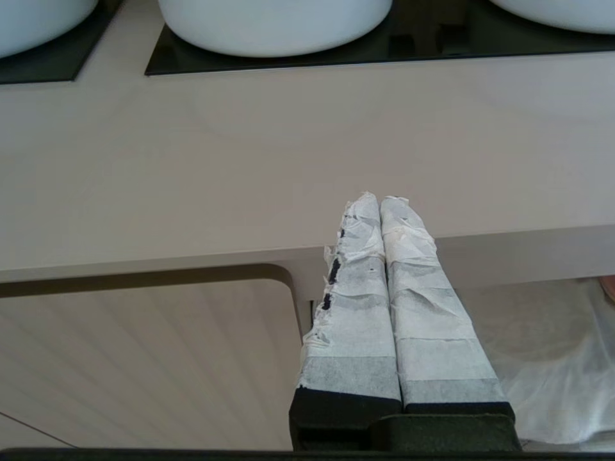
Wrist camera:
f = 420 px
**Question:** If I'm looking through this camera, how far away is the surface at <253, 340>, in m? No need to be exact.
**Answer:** roughly 0.43 meters

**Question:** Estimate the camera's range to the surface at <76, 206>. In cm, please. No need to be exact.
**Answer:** roughly 38 centimeters

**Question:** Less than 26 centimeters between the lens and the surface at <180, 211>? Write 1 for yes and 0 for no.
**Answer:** 0

